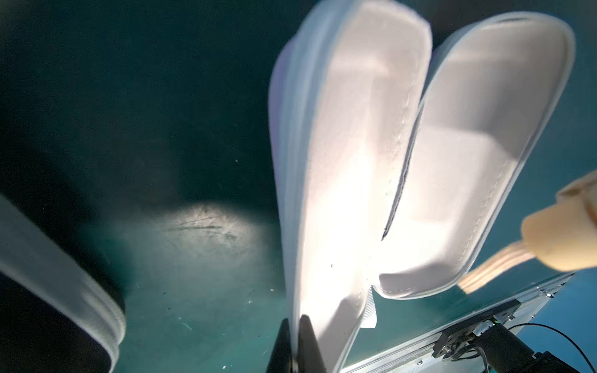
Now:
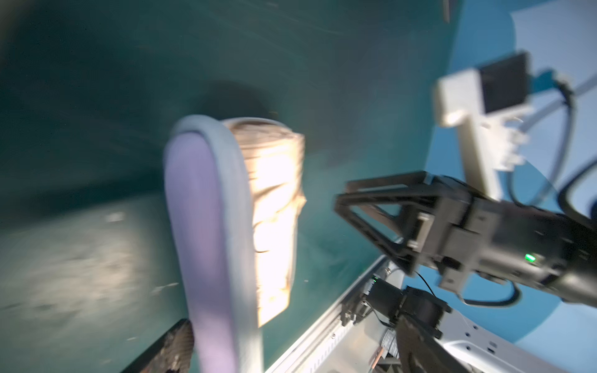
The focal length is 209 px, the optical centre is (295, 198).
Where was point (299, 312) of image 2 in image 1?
[397, 323]
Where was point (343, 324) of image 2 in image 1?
[434, 355]
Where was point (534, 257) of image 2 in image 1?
out of view
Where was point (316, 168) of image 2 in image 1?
hidden
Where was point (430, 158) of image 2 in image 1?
out of view
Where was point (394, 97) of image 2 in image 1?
out of view
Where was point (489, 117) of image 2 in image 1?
out of view
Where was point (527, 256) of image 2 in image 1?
out of view
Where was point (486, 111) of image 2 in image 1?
out of view
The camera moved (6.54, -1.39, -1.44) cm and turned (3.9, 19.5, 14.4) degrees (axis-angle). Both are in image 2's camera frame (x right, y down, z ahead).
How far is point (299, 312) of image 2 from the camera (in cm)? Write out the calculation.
Match in image 1: (397, 323)
Lens distortion: small, but non-square pixels can throw off triangulation
Depth ≈ 30.6 cm
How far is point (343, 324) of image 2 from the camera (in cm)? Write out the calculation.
Match in image 1: (434, 355)
Lens distortion: small, but non-square pixels can throw off triangulation
Depth ≈ 42.6 cm
